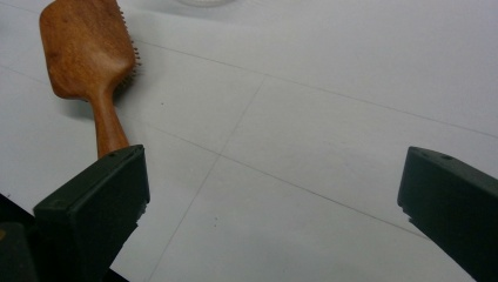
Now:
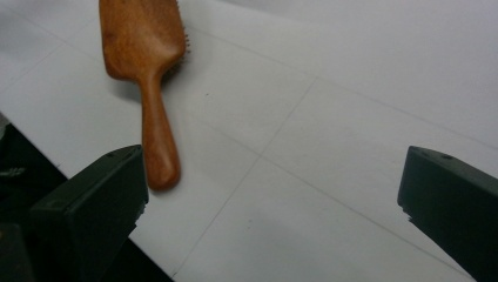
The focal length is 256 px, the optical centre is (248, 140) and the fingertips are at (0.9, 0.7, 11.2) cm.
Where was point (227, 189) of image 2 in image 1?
[190, 192]
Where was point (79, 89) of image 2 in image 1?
[26, 114]
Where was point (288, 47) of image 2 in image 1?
[238, 50]
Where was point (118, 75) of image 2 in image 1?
[66, 94]
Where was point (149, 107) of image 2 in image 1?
[103, 121]
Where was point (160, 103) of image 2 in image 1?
[114, 116]
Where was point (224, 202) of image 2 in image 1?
[189, 204]
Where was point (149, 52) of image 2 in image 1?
[97, 67]
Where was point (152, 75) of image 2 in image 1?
[102, 90]
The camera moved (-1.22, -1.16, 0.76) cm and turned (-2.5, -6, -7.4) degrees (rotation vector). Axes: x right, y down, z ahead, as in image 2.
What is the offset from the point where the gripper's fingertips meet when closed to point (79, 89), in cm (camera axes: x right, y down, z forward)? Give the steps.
Same point in image 1: (26, 114)
Lens distortion: small
Corrected for the turn = (26, 114) rotated by (2.5, 6, 7.4) degrees = (73, 80)
Parallax in y = 80 - 89 = -9 px, too small to triangulate
Depth: about 27.9 cm
Right of the camera: about -18.6 cm
Down from the camera: about -5.6 cm
Offset = (right, down, depth) - fingertips = (-18.6, -5.6, 27.9) - (0.9, 0.7, 11.2) = (-19.5, -6.3, 16.7) cm
Would the fingertips close on that exact spot? no
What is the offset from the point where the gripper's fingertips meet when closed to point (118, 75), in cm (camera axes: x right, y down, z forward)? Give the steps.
Same point in image 1: (66, 94)
Lens distortion: small
Corrected for the turn = (66, 94) rotated by (2.5, 6, 7.4) degrees = (110, 65)
Parallax in y = 65 - 75 = -10 px
Pixels from centre = 65 - 140 = -75 px
Depth = (focal length * move down - pixels from centre * move ahead) / parallax = (256 * (-1.16) - (-75) * 0.76) / (-10) = (-296.96 - (-57)) / (-10) = -239.96 / (-10) = 24.0 cm
Right of the camera = (x - centre x) * depth / focal length = (118 - 248) * 24.0 / 256 = -12.2 cm
Down from the camera = (y - centre y) * depth / focal length = (75 - 140) * 24.0 / 256 = -6.1 cm
Offset = (right, down, depth) - fingertips = (-12.2, -6.1, 24.0) - (0.9, 0.7, 11.2) = (-13.1, -6.8, 12.8) cm
Would the fingertips close on that exact spot? no
